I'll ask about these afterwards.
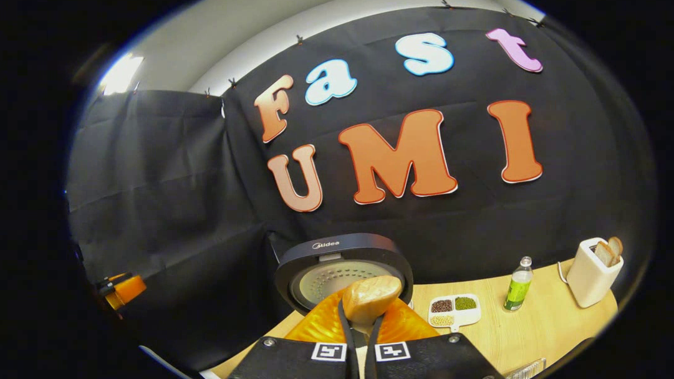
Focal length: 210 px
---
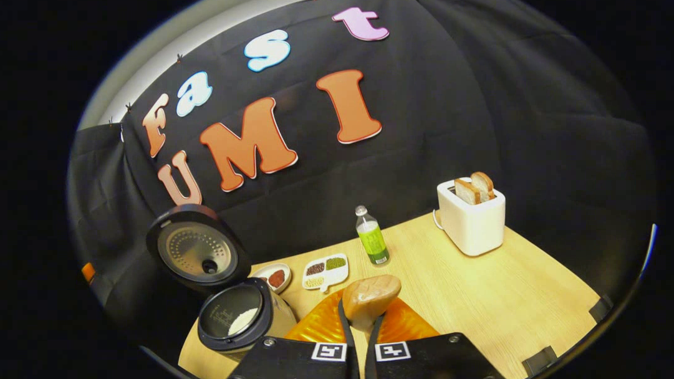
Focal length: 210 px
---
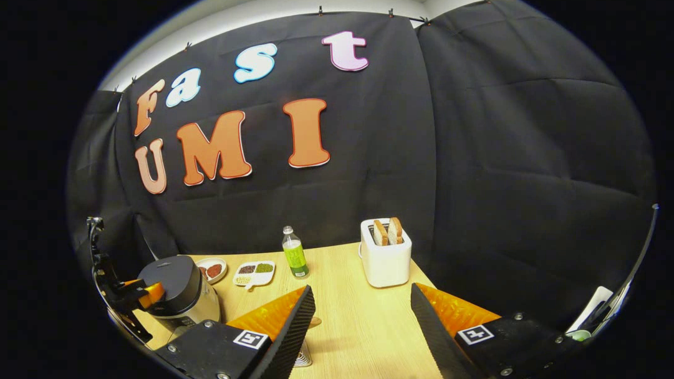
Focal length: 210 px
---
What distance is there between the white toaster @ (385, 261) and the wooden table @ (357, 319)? 196 millimetres
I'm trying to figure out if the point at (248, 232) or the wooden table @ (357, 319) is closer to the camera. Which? the wooden table @ (357, 319)
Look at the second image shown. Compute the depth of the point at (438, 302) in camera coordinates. 327 millimetres
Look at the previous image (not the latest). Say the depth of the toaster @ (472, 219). 363 millimetres
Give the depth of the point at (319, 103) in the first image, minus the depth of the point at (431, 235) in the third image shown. -181 millimetres
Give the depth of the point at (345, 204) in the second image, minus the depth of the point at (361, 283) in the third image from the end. 666 millimetres
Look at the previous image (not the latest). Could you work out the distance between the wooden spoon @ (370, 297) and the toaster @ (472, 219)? 390 millimetres
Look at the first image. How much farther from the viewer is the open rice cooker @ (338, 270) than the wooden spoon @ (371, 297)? 194 millimetres
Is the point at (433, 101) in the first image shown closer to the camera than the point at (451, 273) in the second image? no
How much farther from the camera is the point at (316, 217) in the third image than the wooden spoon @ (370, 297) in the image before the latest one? 783 millimetres
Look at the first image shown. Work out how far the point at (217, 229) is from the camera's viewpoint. 869 millimetres
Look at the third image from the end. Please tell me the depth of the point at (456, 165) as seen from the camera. 559 millimetres
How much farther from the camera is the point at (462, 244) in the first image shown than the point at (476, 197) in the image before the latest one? 206 millimetres
